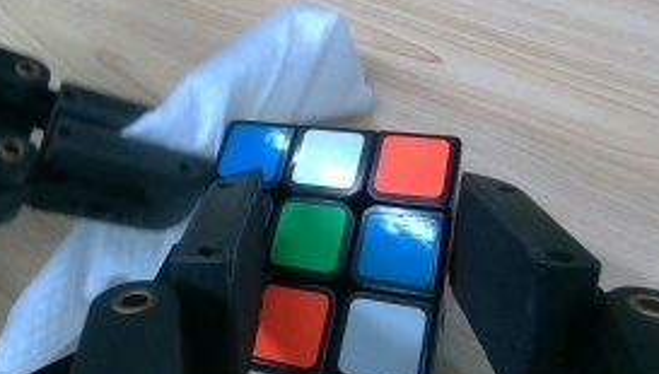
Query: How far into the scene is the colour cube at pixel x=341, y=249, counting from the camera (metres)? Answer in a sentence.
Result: The z-distance from the camera to the colour cube at pixel x=341, y=249 is 0.091 metres.
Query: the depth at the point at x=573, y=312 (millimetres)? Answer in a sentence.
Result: The camera sees the point at x=573, y=312 at a depth of 72 millimetres.
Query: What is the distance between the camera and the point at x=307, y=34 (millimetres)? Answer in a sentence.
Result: The point at x=307, y=34 appears at a camera distance of 146 millimetres.
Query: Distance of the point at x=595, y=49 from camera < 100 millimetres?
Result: No.
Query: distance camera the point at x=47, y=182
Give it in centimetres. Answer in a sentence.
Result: The point at x=47, y=182 lies at roughly 10.7 centimetres from the camera.
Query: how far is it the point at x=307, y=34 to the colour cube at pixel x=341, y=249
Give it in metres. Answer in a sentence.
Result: A straight line from the point at x=307, y=34 to the colour cube at pixel x=341, y=249 would be 0.077 metres long.
